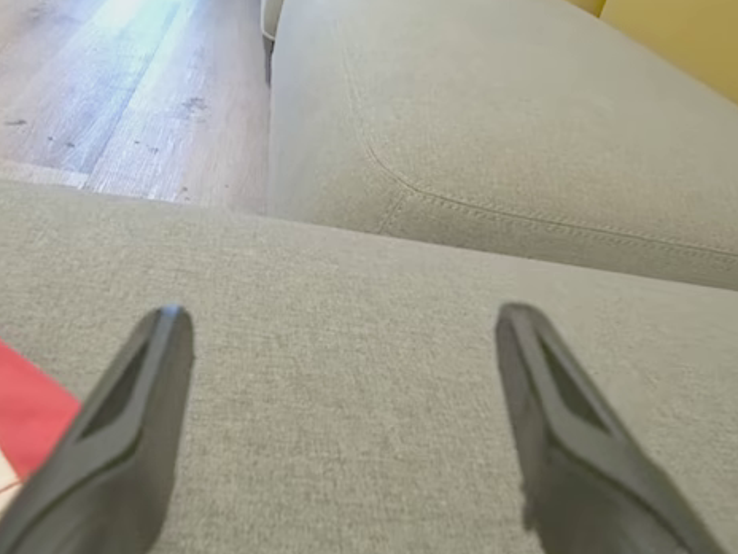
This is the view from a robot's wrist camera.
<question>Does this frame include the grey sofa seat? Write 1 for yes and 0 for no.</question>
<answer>1</answer>
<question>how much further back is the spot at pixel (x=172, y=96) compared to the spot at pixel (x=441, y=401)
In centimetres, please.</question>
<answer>around 126.5 centimetres</answer>
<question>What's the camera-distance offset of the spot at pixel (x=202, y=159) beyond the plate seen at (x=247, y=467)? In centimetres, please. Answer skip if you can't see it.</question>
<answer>skip</answer>
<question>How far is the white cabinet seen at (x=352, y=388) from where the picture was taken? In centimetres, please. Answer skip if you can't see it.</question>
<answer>skip</answer>
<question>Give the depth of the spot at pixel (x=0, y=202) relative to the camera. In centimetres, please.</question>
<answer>around 31.1 centimetres</answer>
